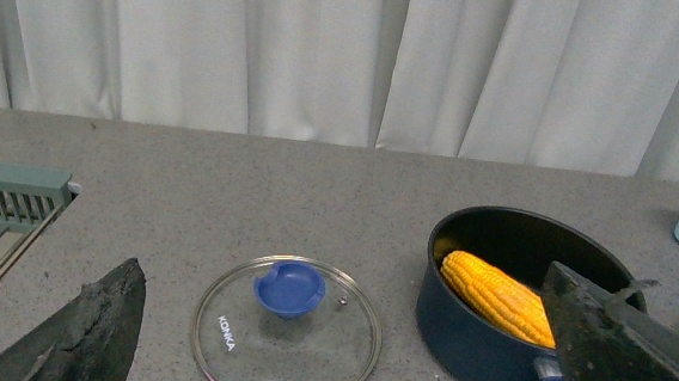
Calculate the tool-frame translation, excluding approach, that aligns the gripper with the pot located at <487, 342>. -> Move 13.2 centimeters to the right and 20.7 centimeters down.
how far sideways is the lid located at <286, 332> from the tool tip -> Probably 1.8 centimeters to the left.
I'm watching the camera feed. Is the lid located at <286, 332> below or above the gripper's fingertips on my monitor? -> The lid located at <286, 332> appears below the gripper's fingertips in the photo.
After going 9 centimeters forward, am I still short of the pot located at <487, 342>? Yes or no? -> Yes
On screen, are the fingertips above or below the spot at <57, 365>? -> In the image, the fingertips are above the spot at <57, 365>.
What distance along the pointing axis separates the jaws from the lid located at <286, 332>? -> 22.6 centimeters ahead.
